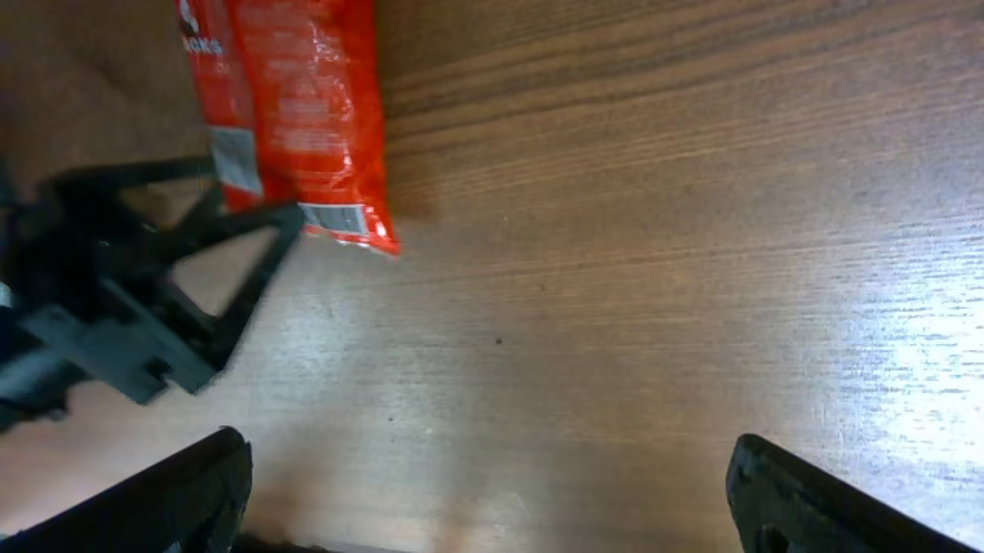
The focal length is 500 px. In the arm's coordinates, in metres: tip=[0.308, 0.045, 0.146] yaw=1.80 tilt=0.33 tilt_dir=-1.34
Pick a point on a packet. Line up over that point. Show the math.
Packet: at (300, 106)
Where the gripper would land: (601, 218)
Gap right in the image ≈ -0.133 m
Gap up in the image ≈ 0.047 m
Image right, in the arm's axes = (cos(yaw), sin(yaw)) = (cos(1.80), sin(1.80)) = (-0.227, 0.974)
Image up, in the arm's axes = (-sin(yaw), cos(yaw)) = (-0.974, -0.227)
Move = gap right × image right + gap up × image up = -0.133 × (-0.227, 0.974) + 0.047 × (-0.974, -0.227) = (-0.016, -0.140) m
Target = tip + move = (0.308, 0.045) + (-0.016, -0.140) = (0.292, -0.095) m
Distance to move = √((-0.016)² + (-0.140)²) = 0.141 m
Lined up to begin with (within 0.02 m)? 0.141 ≥ 0.02, so no
